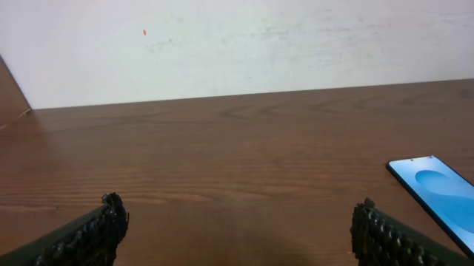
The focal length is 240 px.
Query: How far ahead, along the approach direction, is the phone from the gripper fingers? Give it in centimeters. Use a full sentence.
Result: The axial distance from the jaws to the phone is 17.1 centimeters.
Query: For the phone, what's the left/right correction for the gripper? Give it in centimeters. Use a full sentence.
Result: Lining my fingers up with the phone takes a sideways move of 25.5 centimeters to the right.
